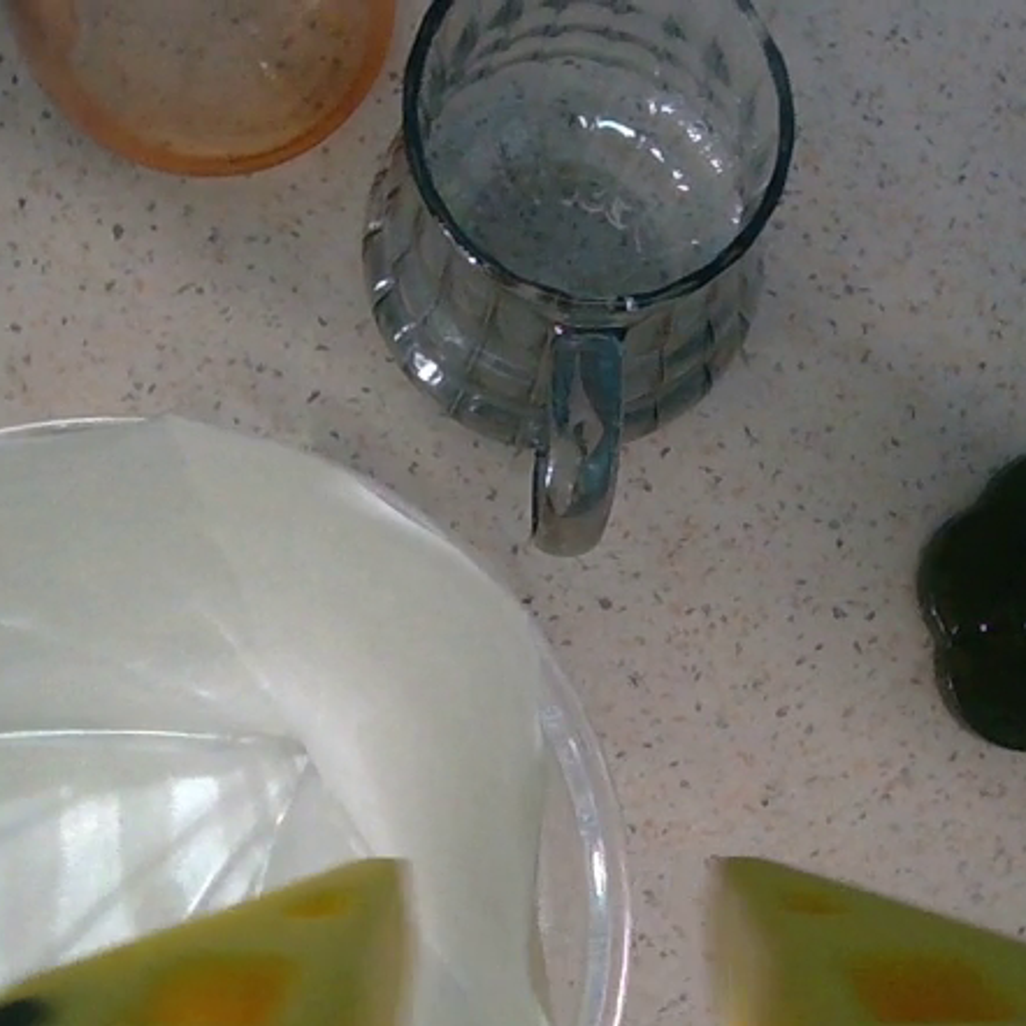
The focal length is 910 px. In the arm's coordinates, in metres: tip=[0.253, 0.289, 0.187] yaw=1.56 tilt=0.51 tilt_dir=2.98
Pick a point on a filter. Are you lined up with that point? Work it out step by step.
Filter: at (149, 674)
Going straight down, the gripper lands at: (507, 711)
Error right in the image: about -0.104 m
Error up in the image: about 0.013 m
Image right, in the arm's axes = (cos(yaw), sin(yaw)) = (cos(1.56), sin(1.56)) = (0.011, 1.000)
Image up, in the arm's axes = (-sin(yaw), cos(yaw)) = (-1.000, 0.011)
Move = error right * image right + error up * image up = -0.104 * (0.011, 1.000) + 0.013 * (-1.000, 0.011) = (-0.014, -0.104) m
New position = tip + move = (0.253, 0.289) + (-0.014, -0.104) = (0.239, 0.185) m
Distance to move = sqrt((-0.014)^2 + (-0.104)^2) = 0.105 m
Lined up (within 0.02 m)? 0.105 >= 0.02, so no
